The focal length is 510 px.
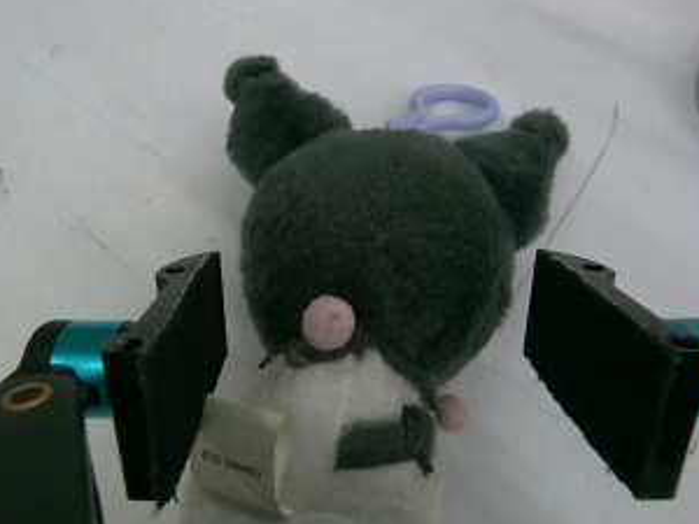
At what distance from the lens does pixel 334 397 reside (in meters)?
0.09

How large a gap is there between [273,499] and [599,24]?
18.2 centimetres

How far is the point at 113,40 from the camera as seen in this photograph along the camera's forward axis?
19.0 cm

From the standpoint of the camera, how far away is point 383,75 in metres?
0.17

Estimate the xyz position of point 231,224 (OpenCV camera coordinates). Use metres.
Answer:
(-0.037, -0.012, 0.156)

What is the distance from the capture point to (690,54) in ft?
0.56

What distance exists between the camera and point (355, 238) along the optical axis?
9.4 centimetres

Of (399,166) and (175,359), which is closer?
(175,359)

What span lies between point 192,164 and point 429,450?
12.1 centimetres

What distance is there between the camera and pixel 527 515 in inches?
4.81

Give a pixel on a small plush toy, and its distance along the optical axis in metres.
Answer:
[378, 248], 0.094 metres

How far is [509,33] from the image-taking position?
178 millimetres

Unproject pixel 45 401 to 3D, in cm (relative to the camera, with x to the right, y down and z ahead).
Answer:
(-3.7, 1.7, 5.9)

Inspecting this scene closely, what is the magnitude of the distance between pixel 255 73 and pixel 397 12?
0.252 ft

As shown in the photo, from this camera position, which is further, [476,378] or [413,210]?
[476,378]

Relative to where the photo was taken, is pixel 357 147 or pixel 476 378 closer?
pixel 357 147

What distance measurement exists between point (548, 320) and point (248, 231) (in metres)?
0.06

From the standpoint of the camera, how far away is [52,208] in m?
0.16
